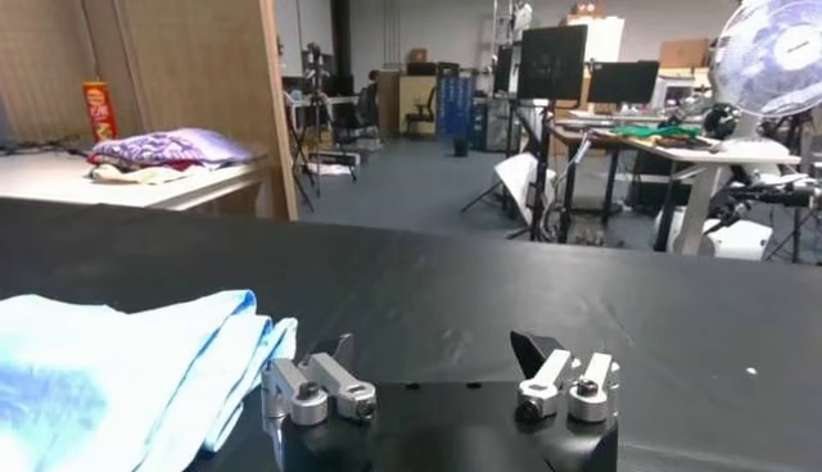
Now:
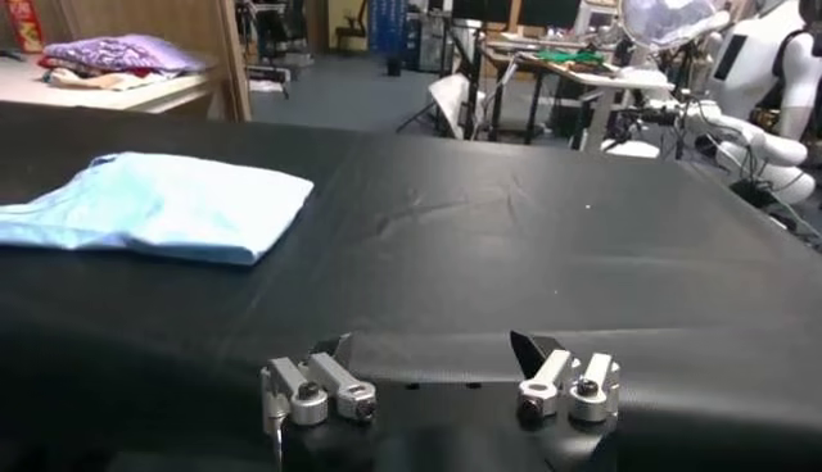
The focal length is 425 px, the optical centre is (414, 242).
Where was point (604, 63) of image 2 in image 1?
[697, 136]
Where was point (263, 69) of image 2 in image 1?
[335, 154]
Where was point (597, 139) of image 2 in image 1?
[698, 221]
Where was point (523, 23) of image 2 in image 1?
[593, 101]
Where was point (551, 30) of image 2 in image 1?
[625, 105]
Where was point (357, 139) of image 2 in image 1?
[392, 242]
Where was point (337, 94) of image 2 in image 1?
[403, 175]
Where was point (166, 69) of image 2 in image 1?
[209, 161]
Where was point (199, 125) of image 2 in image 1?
[215, 223]
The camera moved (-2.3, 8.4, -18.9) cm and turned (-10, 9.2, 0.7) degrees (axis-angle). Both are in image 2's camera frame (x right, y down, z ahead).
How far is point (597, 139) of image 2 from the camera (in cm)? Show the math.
Match in image 1: (698, 221)
Lens distortion: small
With the camera's turn undone = (698, 221) rotated by (10, -9.2, -0.7) degrees = (613, 147)
Parallax in x = 613 - 597 = 16 px
Pixels from centre = 613 - 414 = 199 px
Depth = (focal length × move right - pixels from centre × move ahead) / parallax = (425 × (-2.3) - 199 × (-18.9)) / 16 = (-977.5 - (-3761.1)) / 16 = 2783.6 / 16 = 174.0 cm
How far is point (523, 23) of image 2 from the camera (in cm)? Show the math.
Match in image 1: (593, 101)
Lens distortion: small
With the camera's turn undone = (593, 101) rotated by (10, -9.2, -0.7) degrees = (525, 21)
Parallax in x = 525 - 523 = 2 px, too small to triangulate
Depth ≈ 368.9 cm
